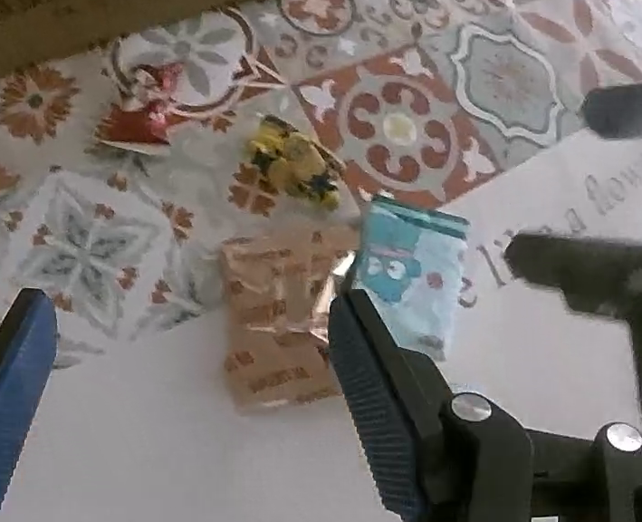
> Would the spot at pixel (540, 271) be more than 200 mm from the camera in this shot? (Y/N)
N.
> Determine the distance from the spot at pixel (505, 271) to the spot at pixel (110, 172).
219 mm.
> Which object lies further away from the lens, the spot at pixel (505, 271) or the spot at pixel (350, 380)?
The spot at pixel (505, 271).
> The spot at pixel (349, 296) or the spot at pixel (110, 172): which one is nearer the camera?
The spot at pixel (349, 296).
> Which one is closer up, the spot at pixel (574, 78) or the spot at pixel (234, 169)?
The spot at pixel (234, 169).
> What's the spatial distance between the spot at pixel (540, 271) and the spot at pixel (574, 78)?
267 mm.
